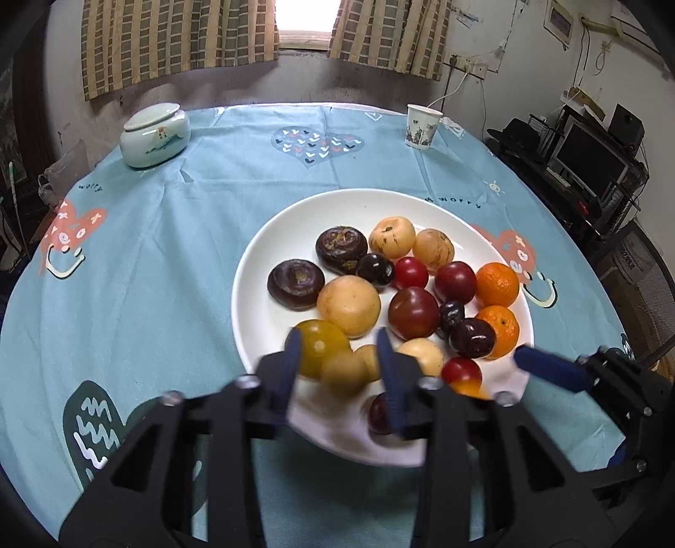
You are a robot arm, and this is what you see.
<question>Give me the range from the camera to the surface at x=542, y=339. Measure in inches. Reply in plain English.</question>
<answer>The surface at x=542, y=339 appears at a camera distance of 8.3 inches.</answer>
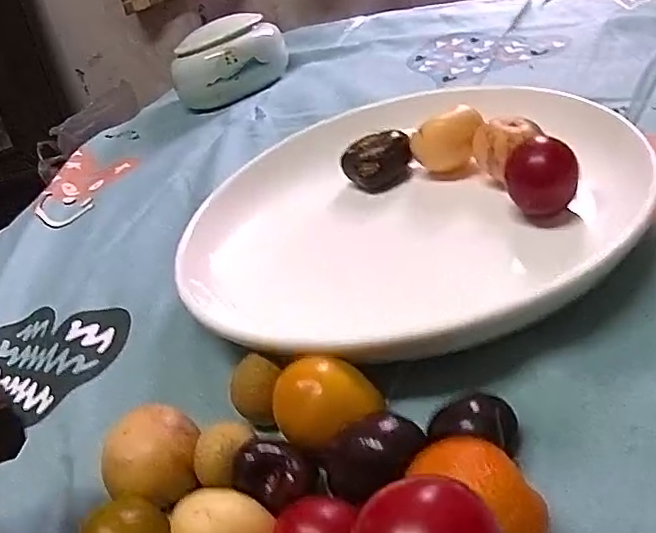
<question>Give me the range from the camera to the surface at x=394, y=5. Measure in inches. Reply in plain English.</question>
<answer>The surface at x=394, y=5 appears at a camera distance of 49.8 inches.</answer>
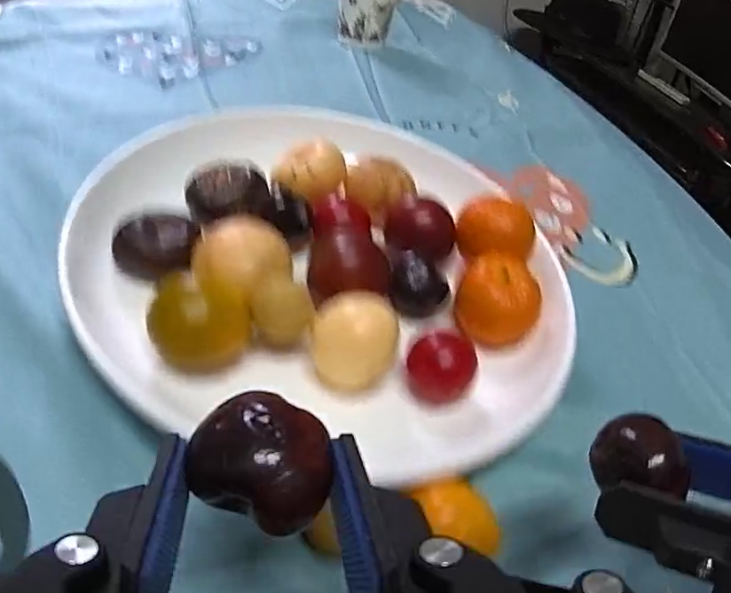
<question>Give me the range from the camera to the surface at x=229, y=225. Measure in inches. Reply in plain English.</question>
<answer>The surface at x=229, y=225 appears at a camera distance of 9.5 inches.</answer>
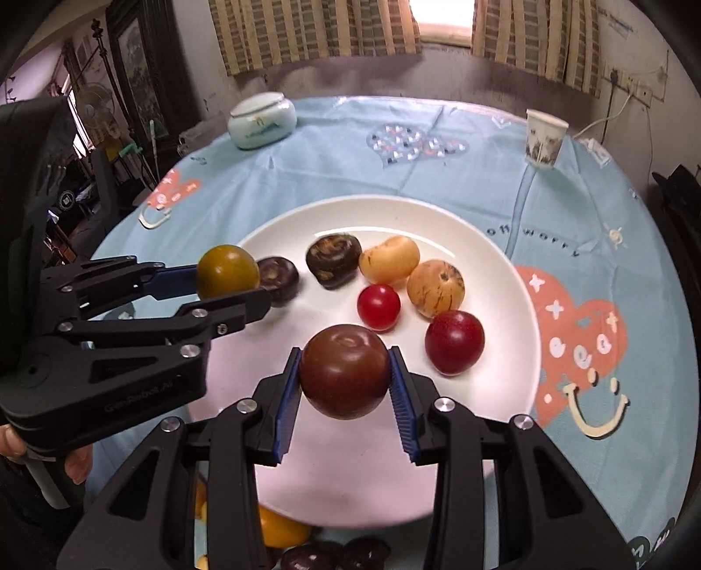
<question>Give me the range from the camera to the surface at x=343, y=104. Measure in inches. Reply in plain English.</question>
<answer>The surface at x=343, y=104 appears at a camera distance of 20.1 inches.</answer>
